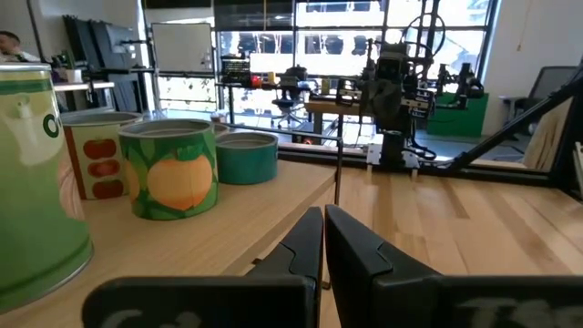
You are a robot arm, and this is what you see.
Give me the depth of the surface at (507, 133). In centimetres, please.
65.3 cm.
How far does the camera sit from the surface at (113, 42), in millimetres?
3860 mm.
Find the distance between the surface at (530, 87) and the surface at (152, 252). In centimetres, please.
475.1 cm.
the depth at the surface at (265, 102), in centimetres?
411.7 cm.
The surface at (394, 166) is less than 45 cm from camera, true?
No.
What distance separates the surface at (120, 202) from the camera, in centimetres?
21.8 cm.
